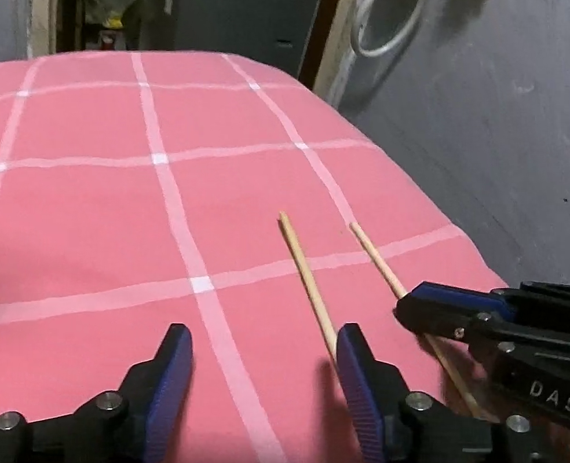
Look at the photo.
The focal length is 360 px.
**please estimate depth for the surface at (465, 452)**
6.4 cm.

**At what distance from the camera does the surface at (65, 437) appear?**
Around 5.8 cm.

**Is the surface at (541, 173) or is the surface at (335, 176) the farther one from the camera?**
I think the surface at (541, 173).

